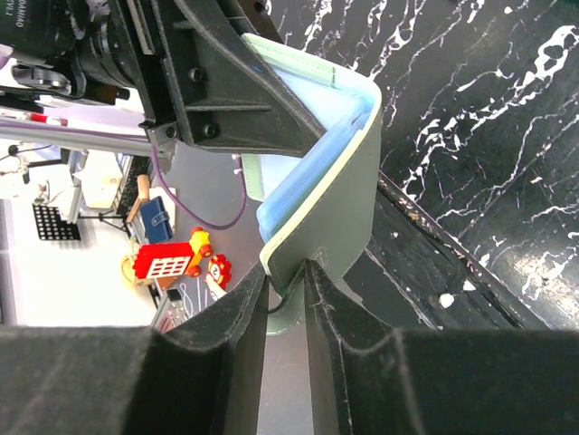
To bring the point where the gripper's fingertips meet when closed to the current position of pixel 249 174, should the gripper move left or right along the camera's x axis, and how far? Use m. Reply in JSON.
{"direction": "left", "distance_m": 0.024}

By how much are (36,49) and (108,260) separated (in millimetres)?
2765

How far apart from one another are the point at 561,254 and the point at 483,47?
0.685 ft

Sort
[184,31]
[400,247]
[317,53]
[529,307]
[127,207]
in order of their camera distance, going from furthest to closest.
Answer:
[127,207]
[317,53]
[400,247]
[529,307]
[184,31]

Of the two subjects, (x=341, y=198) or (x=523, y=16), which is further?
(x=523, y=16)

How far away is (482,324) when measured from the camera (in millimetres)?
350

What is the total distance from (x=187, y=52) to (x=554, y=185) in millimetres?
314

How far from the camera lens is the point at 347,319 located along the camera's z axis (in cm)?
8.4

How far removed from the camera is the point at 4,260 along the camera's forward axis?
2240mm

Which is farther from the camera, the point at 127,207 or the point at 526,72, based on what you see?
the point at 127,207

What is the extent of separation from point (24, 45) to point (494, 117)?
374mm

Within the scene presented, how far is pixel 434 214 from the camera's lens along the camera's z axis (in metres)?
0.38

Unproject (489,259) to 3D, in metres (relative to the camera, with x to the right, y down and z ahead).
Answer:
(0.194, 0.037, 0.342)

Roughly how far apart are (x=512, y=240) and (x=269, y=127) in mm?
274

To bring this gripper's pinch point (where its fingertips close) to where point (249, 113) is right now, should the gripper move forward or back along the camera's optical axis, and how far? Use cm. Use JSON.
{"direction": "forward", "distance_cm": 3.1}

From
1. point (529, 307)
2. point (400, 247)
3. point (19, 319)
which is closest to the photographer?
point (529, 307)

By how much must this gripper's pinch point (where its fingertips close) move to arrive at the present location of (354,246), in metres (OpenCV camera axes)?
(0.035, -0.006, 0.034)

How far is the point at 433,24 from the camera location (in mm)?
383

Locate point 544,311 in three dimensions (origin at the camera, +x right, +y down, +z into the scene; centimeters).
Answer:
(22.5, 8.0, 31.1)

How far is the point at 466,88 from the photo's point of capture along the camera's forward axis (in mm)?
358

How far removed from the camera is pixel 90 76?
0.814ft

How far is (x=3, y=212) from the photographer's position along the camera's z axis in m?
2.46

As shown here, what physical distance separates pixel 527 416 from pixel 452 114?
1.289ft

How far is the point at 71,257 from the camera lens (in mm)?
2503

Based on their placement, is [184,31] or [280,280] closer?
[280,280]

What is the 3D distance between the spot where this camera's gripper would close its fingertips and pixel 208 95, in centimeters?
10.5

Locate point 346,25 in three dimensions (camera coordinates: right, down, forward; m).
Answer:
(0.075, -0.260, 0.469)
